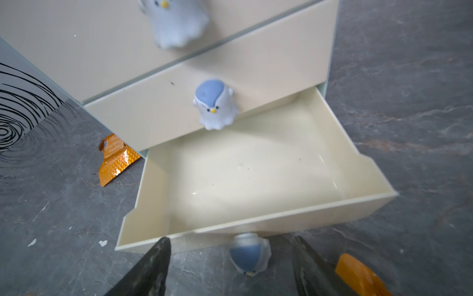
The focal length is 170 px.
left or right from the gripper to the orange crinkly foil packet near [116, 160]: left
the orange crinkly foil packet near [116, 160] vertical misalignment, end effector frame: down 1.1in
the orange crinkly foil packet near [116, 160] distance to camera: 8.9in
